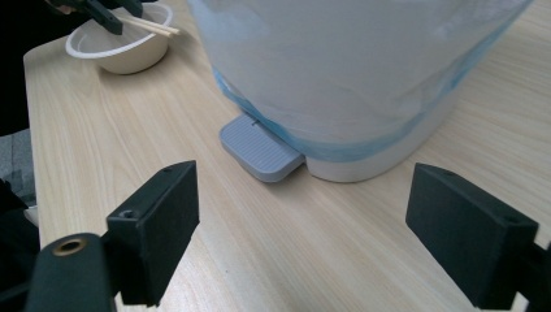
For the ribbed grey pedal located at (x=268, y=159), is its width over 70 mm?
No
Checking: how far is the ribbed grey pedal located at (x=268, y=159) from my camera right now?
Approx. 196 mm
